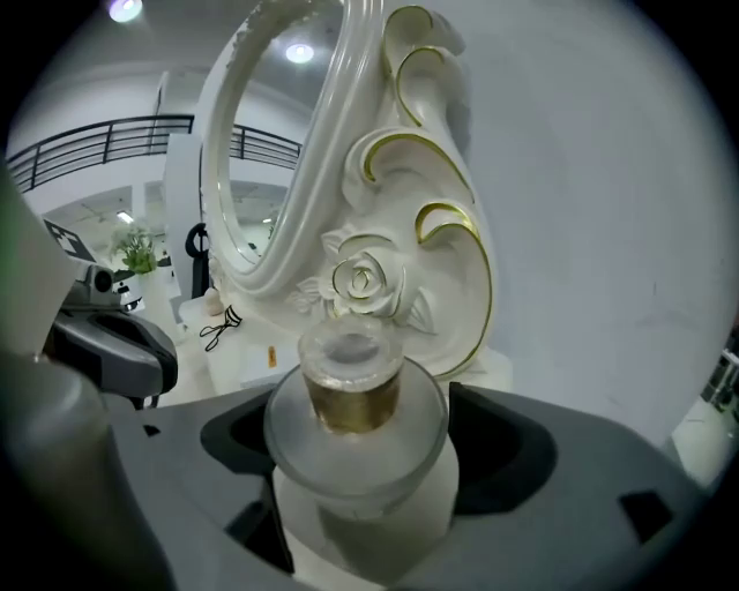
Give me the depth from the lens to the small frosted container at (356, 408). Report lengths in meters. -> Roughly 0.066 m.
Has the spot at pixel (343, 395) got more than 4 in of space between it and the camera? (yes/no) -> No.
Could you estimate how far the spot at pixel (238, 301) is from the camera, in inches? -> Roughly 10.5 in.
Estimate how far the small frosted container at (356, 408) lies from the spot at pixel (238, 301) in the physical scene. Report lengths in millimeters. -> Roughly 308 mm.
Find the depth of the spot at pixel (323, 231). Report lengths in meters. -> Roughly 0.147 m.
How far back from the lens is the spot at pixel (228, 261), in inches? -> Roughly 10.0 in.
